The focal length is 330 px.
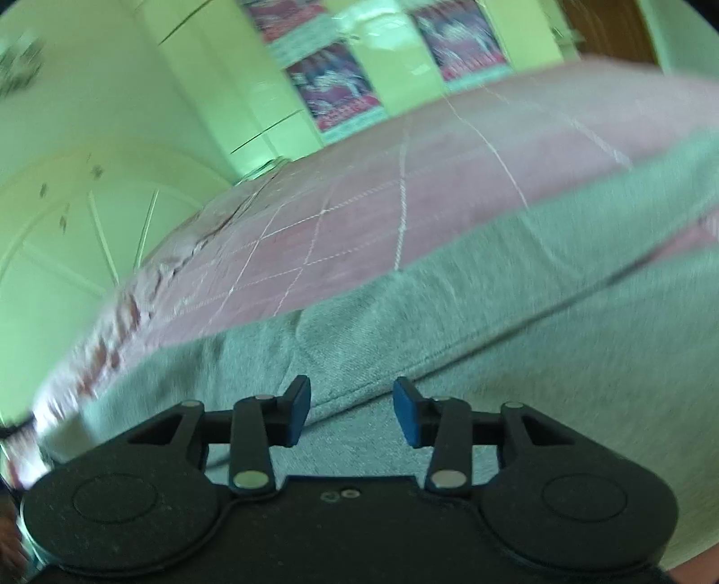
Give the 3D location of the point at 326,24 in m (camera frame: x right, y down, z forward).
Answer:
(-0.138, -1.479, 1.287)

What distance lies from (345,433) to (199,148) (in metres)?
1.928

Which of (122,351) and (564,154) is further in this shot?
(122,351)

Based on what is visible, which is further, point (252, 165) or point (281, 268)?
point (252, 165)

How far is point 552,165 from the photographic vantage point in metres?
0.328

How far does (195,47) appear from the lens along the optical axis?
1.371m

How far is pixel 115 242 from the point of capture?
1028 mm

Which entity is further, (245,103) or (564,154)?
(245,103)

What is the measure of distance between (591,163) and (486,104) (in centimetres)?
52.2

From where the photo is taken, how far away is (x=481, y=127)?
53.5cm

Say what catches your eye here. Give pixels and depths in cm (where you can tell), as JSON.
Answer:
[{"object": "bed", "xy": [404, 189], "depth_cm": 47.2}, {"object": "pants", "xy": [539, 351]}, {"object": "green panelled wall", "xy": [90, 180], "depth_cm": 94.1}]

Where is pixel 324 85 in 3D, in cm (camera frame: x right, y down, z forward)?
(-15.4, -119.8, 152.7)

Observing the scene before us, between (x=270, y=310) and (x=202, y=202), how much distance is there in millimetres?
1403

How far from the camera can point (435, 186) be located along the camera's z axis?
0.432 meters

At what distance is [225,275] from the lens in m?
0.594

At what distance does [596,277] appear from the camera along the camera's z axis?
176 mm

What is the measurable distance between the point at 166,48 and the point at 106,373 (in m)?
2.012

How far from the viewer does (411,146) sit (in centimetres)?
62.9
